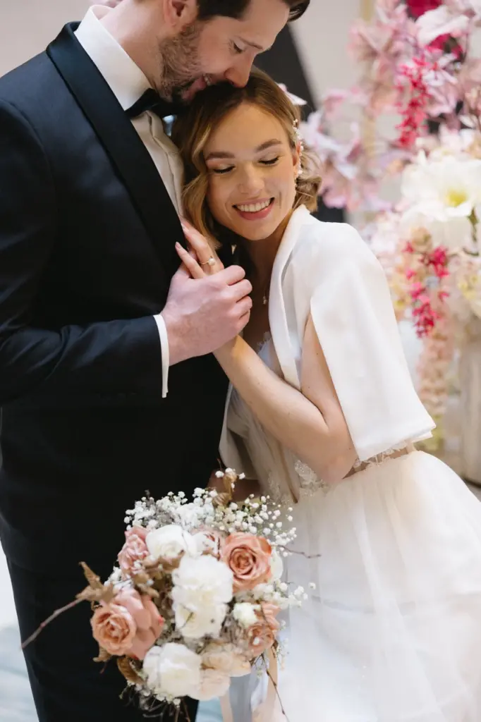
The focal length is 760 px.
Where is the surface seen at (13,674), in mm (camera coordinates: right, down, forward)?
(-607, 837, 2041)

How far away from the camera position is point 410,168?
1978 millimetres

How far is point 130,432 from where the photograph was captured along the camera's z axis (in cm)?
133

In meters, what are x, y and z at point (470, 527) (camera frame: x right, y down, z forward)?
(0.45, 0.33, 1.50)

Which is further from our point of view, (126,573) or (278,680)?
(278,680)

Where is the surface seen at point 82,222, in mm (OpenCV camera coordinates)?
(-246, -216, 1191)

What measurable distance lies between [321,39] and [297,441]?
2570 millimetres

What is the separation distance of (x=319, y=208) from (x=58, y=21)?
1.45 metres

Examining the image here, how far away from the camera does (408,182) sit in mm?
1972

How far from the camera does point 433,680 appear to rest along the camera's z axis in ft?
4.48

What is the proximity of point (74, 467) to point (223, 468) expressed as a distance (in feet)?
1.26

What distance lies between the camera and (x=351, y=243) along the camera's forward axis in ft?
4.59

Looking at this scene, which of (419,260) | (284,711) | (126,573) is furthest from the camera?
(419,260)

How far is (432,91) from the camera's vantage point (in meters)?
2.04

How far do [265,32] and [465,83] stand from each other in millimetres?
989

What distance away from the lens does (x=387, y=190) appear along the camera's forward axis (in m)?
3.64

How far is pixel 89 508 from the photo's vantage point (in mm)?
1338

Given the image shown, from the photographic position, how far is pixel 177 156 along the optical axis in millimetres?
1370

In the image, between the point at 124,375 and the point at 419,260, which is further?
the point at 419,260

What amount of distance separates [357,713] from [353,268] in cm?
78

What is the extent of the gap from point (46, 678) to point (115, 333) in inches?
26.8

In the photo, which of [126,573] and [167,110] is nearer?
[126,573]

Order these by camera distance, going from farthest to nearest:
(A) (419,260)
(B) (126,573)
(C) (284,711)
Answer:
(A) (419,260) → (C) (284,711) → (B) (126,573)
